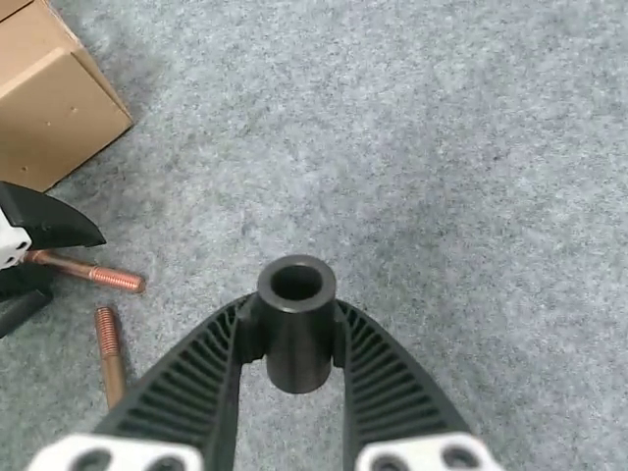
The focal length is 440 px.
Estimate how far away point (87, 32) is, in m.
0.343
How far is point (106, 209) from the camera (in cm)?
27.4
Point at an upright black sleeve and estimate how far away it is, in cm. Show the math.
Location: (296, 329)
Edges: (239, 320), (334, 326)
Size in the image = sqrt((334 - 239)**2 + (326 - 320)**2) = 95 px
True size ~ 2.4 cm
Depth = focal length * true size / size in the image = 440 * 2.4 / 95 = 11.1 cm
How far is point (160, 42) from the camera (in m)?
0.325
